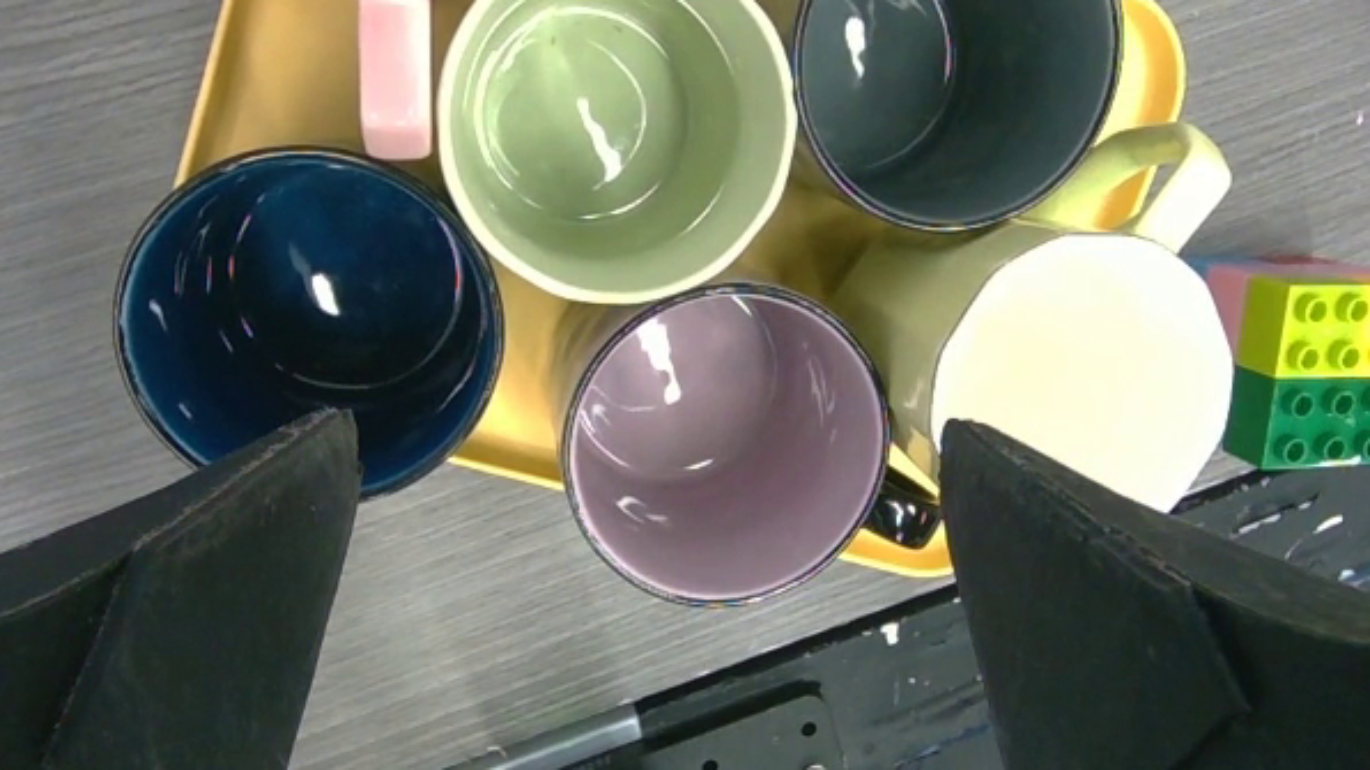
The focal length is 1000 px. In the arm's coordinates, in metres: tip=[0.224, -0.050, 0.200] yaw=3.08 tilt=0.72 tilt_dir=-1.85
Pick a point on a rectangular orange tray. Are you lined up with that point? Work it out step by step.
Rectangular orange tray: pixel (286, 28)
Going straight down, the gripper lands at: (578, 318)
Offset right in the picture ≈ -0.079 m
Offset up in the picture ≈ 0.077 m
Picture right, in the arm's axes = (cos(yaw), sin(yaw)) = (cos(3.08), sin(3.08)) = (-0.998, 0.062)
Picture up, in the arm's axes = (-sin(yaw), cos(yaw)) = (-0.062, -0.998)
Move = offset right × picture right + offset up × picture up = -0.079 × (-0.998, 0.062) + 0.077 × (-0.062, -0.998) = (0.074, -0.082) m
Target = tip + move = (0.224, -0.050) + (0.074, -0.082) = (0.298, -0.132) m
Distance to move = √(0.074² + (-0.082)²) = 0.110 m
Lined up (within 0.02 m)? 0.110 ≥ 0.02, so no
